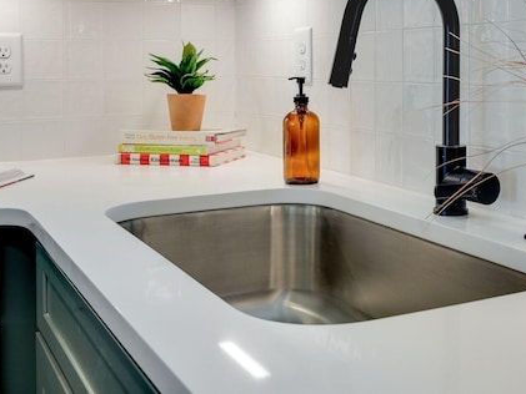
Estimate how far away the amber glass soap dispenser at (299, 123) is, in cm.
161.8
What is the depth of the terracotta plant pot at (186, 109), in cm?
200.6
